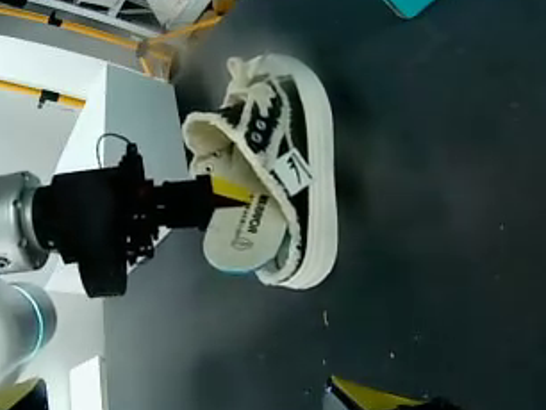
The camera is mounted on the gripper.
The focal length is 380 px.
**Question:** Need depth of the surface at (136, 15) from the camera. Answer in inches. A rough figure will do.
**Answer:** I'd estimate 92 inches.

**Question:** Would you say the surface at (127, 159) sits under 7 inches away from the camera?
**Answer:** No

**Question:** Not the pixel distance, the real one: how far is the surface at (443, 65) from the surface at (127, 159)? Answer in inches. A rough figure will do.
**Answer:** That's roughly 11 inches.

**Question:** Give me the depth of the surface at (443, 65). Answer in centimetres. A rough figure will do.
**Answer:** 29 centimetres or so.

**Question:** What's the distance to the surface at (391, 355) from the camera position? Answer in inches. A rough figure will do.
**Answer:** It's 11 inches away.

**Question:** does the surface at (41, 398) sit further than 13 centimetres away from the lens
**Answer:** No

